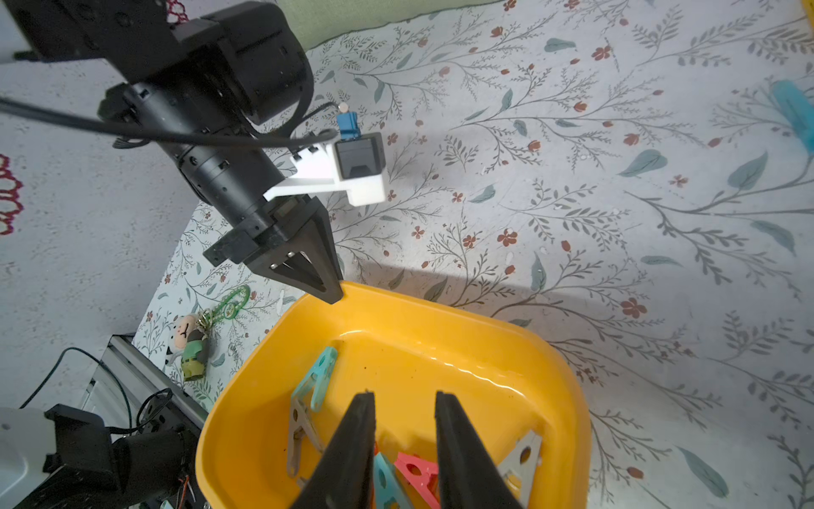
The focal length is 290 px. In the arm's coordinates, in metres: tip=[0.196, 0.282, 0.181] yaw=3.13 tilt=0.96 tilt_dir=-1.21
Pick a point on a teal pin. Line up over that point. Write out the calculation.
Teal pin: pixel (384, 482)
Going straight down, the gripper lands at: (499, 394)
Offset right in the image ≈ -0.092 m
Offset up in the image ≈ -0.061 m
Image right, in the arm's axes = (cos(yaw), sin(yaw)) = (cos(3.13), sin(3.13)) = (-1.000, 0.012)
Image up, in the arm's axes = (-sin(yaw), cos(yaw)) = (-0.012, -1.000)
Move = offset right · image right + offset up · image up = -0.092 · (-1.000, 0.012) + (-0.061) · (-0.012, -1.000) = (0.093, 0.060) m
Target = tip + move = (0.196, 0.282) + (0.093, 0.060) = (0.289, 0.342) m
Length of the move = √(0.093² + 0.060²) = 0.111 m
Lined up already (within 0.02 m)? 0.111 ≥ 0.02, so no
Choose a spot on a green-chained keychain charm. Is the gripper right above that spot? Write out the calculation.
Green-chained keychain charm: pixel (194, 339)
Going straight down, the gripper lands at: (499, 394)
Offset right in the image ≈ -0.391 m
Offset up in the image ≈ 0.053 m
Image right, in the arm's axes = (cos(yaw), sin(yaw)) = (cos(3.13), sin(3.13)) = (-1.000, 0.012)
Image up, in the arm's axes = (-sin(yaw), cos(yaw)) = (-0.012, -1.000)
Move = offset right · image right + offset up · image up = -0.391 · (-1.000, 0.012) + 0.053 · (-0.012, -1.000) = (0.390, -0.058) m
Target = tip + move = (0.196, 0.282) + (0.390, -0.058) = (0.586, 0.224) m
Length of the move = √(0.390² + (-0.058)²) = 0.394 m
Lined up (within 0.02 m)? 0.394 ≥ 0.02, so no
